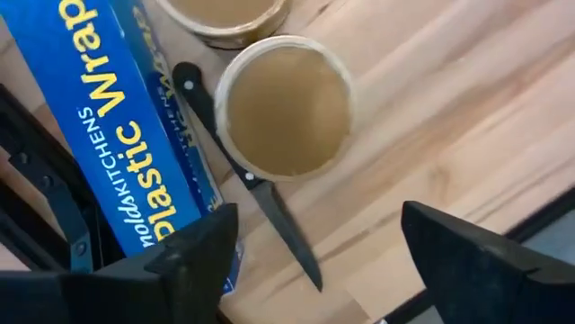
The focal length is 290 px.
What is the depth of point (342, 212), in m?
0.25
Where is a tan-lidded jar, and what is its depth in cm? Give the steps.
Location: (286, 116)
Endpoints: (278, 36), (291, 180)
Span in pixels = √((291 − 278)² + (180 − 36)²) = 145 px
Physical span ≈ 5.8 cm
Depth = focal length × physical span / span in pixels = 290 × 5.8 / 145 = 11.6 cm
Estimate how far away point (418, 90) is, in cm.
22.9
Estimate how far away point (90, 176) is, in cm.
16.9
